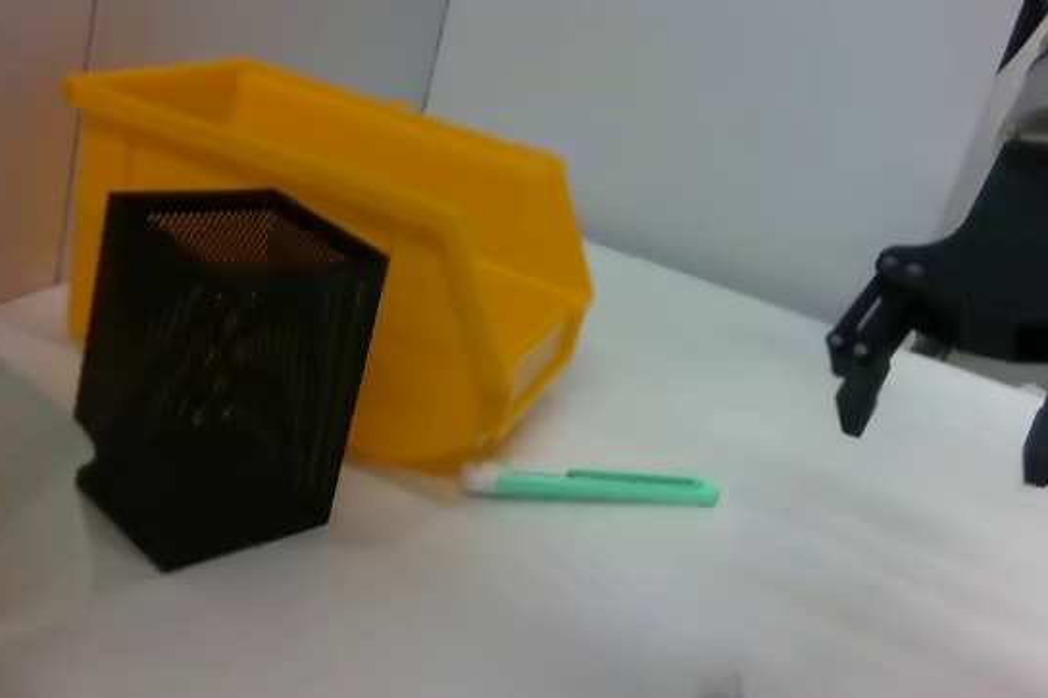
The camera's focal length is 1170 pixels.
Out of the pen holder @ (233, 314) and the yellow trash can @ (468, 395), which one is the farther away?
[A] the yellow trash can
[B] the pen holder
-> [A]
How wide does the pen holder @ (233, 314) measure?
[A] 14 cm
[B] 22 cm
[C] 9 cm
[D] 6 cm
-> [C]
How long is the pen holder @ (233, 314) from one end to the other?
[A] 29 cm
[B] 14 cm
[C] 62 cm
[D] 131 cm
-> [B]
